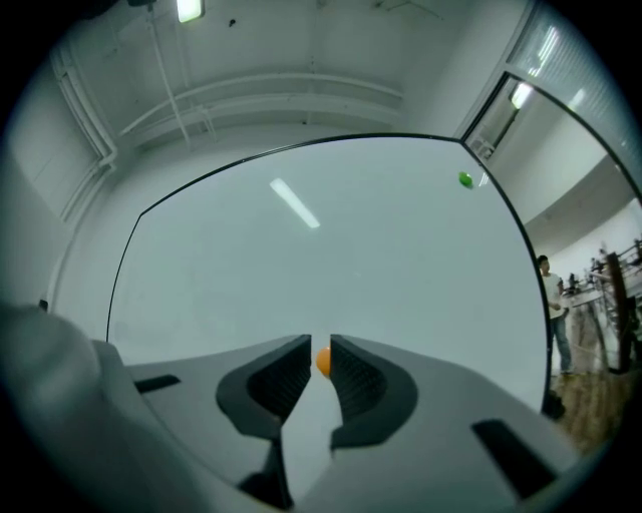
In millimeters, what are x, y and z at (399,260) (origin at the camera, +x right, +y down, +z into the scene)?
(92, 5, 166)

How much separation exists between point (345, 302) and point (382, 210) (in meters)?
0.132

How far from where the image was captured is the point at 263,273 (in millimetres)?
187

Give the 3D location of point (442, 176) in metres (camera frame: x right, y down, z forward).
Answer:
(0.214, -0.140, 0.206)

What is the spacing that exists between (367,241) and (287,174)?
19.7cm

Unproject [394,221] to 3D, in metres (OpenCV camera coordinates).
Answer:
(0.097, -0.045, 0.186)

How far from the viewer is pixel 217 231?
0.767 feet

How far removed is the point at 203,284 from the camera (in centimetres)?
19.6

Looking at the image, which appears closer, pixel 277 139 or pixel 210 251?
pixel 210 251

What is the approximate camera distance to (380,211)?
0.196 m

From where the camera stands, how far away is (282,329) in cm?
15.6

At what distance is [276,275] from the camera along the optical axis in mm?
183

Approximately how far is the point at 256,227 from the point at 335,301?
15.9cm

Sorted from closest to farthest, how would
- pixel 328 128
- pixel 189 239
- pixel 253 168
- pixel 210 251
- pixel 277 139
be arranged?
pixel 210 251
pixel 189 239
pixel 253 168
pixel 277 139
pixel 328 128

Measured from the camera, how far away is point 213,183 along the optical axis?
0.309 metres

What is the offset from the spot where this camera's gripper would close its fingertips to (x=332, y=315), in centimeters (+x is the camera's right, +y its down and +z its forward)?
(1.9, 1.0, 4.8)

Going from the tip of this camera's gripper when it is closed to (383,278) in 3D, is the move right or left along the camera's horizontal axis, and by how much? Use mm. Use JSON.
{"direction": "right", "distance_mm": 76}

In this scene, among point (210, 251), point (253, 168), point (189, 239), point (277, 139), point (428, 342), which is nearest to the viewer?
point (428, 342)

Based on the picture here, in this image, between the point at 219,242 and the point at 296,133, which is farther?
the point at 296,133

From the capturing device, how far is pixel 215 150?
123.6cm

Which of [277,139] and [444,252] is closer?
[444,252]

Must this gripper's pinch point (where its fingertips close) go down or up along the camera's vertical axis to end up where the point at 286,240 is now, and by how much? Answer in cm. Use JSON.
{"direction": "up", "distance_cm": 7.4}

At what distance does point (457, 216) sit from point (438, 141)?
237mm

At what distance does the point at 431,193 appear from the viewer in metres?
0.195

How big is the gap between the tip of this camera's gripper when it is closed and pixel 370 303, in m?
0.075

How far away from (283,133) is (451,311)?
202.6 centimetres

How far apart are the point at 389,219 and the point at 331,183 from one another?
11.0 centimetres
